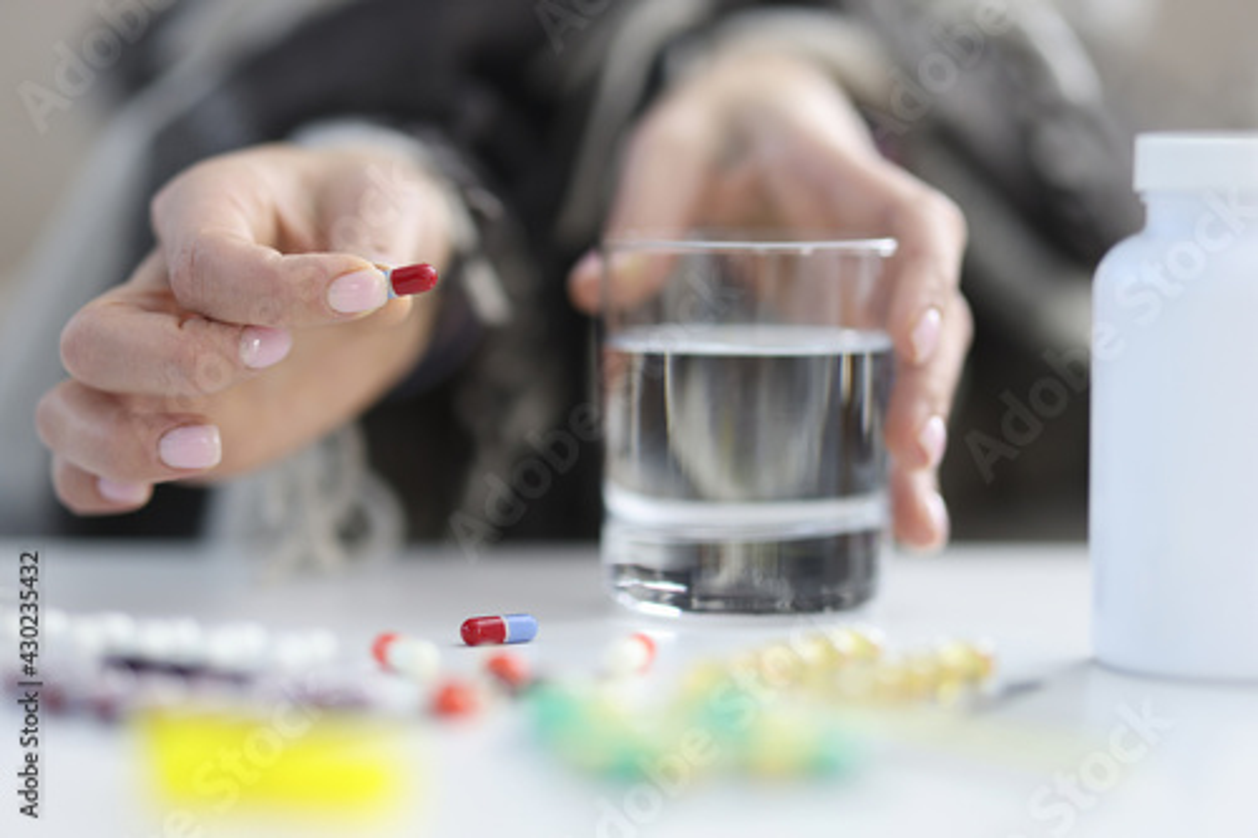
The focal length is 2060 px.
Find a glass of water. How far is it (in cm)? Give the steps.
Location: (743, 424)
Edge pixels: (738, 610), (748, 242)
Size in the image = sqrt((748 - 738)^2 + (610 - 242)^2) = 368 px
Real size: about 9.2 cm
Depth = focal length * real size / size in the image = 2060 * 9.2 / 368 = 51.5 cm
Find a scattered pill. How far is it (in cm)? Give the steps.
Location: (499, 630)
Edge pixels: (459, 632), (537, 627)
Size in the image = sqrt((537 - 459)^2 + (632 - 627)^2) = 78 px
Real size: about 1.9 cm
Depth = focal length * real size / size in the image = 2060 * 1.9 / 78 = 50.2 cm
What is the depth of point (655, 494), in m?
0.52
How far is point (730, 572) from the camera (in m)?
0.52
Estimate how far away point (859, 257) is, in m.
0.52
